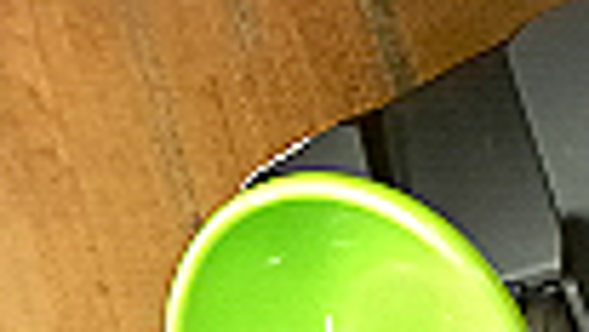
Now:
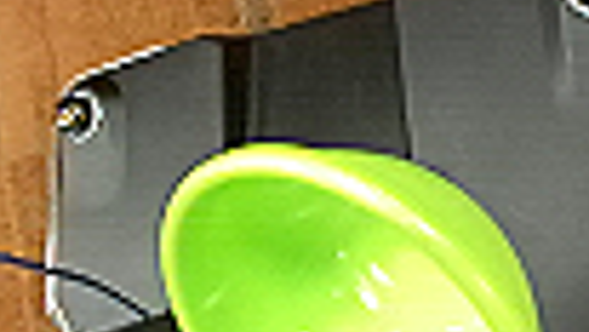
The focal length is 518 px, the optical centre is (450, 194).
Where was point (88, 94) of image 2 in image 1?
hidden
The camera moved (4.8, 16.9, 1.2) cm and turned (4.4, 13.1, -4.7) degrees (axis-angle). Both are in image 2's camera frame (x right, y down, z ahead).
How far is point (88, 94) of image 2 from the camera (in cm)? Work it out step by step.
Match in image 1: hidden, so can't triangulate
Estimated depth ≈ 55.2 cm
